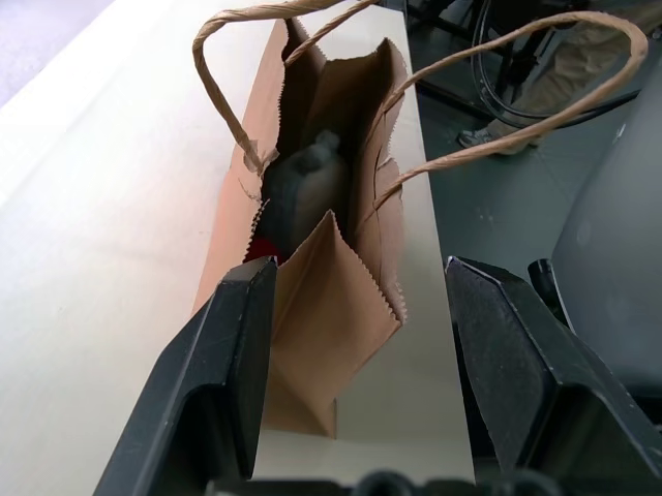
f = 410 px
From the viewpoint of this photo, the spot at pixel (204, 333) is 0.067 m away.
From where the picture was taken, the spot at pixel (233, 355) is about 0.062 m away.
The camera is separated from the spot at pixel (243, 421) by 0.065 m.
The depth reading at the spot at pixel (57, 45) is 0.389 m.
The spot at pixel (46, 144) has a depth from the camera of 0.310 m.
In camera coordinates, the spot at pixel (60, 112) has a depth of 0.335 m.
